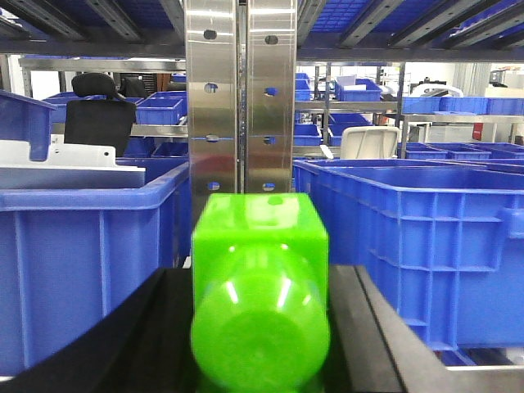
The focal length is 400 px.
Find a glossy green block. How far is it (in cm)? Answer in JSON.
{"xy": [260, 329], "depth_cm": 7.5}
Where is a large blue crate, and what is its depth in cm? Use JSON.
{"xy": [79, 249], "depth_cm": 34.6}
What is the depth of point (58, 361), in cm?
7.4
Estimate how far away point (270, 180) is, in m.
0.422
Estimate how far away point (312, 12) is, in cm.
86.7
